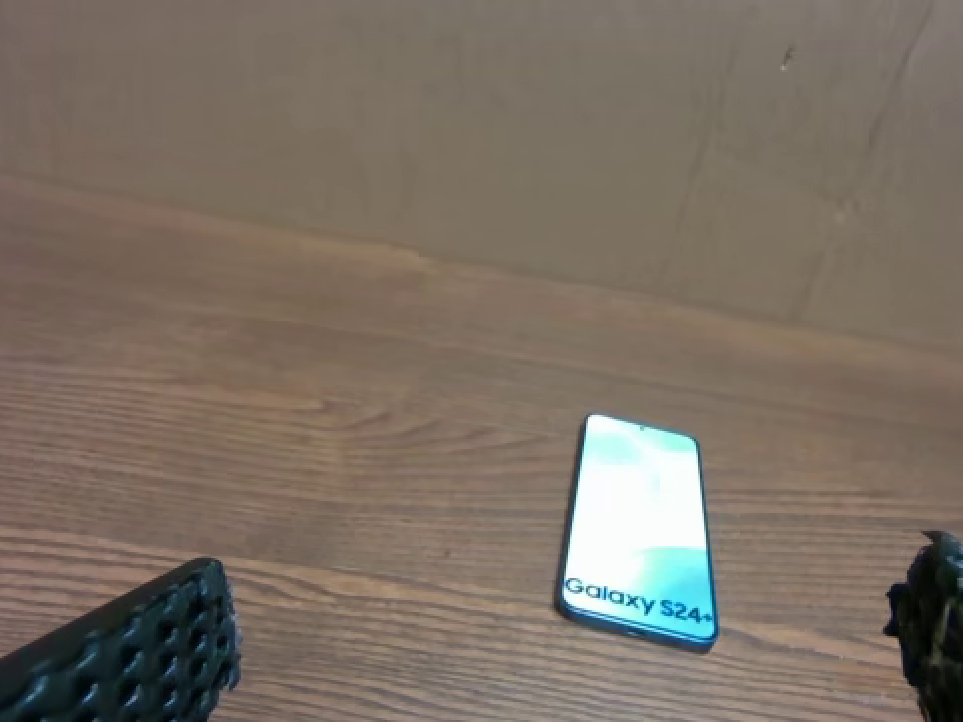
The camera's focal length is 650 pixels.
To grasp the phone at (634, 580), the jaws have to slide right.
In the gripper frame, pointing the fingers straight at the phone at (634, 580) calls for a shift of 40 millimetres right and 153 millimetres down.
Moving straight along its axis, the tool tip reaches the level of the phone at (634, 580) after 157 millimetres.
